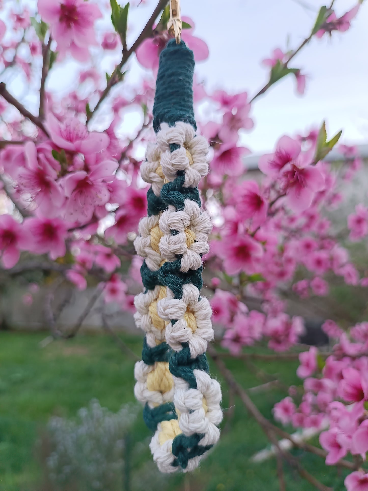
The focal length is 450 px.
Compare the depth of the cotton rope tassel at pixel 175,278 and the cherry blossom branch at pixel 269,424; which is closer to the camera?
The cotton rope tassel
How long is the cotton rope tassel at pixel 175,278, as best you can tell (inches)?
6 inches
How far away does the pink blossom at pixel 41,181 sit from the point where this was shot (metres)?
0.20 metres
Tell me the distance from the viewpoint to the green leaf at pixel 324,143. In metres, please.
0.23 metres
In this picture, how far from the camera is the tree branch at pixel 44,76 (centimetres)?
24 centimetres
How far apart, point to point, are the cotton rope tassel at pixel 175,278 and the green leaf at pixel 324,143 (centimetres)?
12 centimetres
